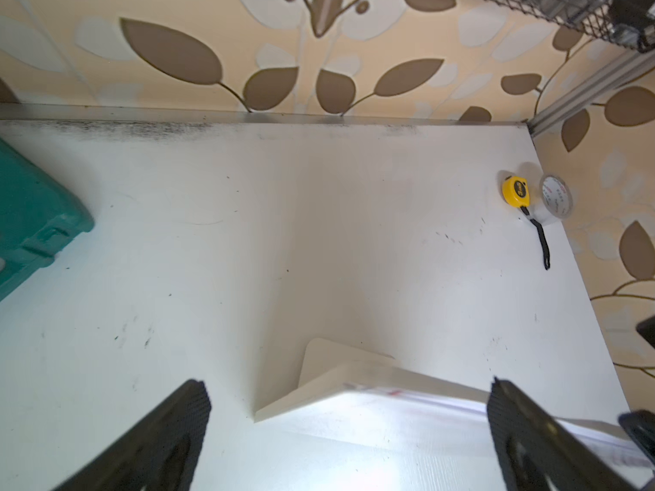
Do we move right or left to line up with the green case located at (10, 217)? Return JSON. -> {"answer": "left"}
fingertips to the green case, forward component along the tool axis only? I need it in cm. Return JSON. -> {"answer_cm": 19.2}
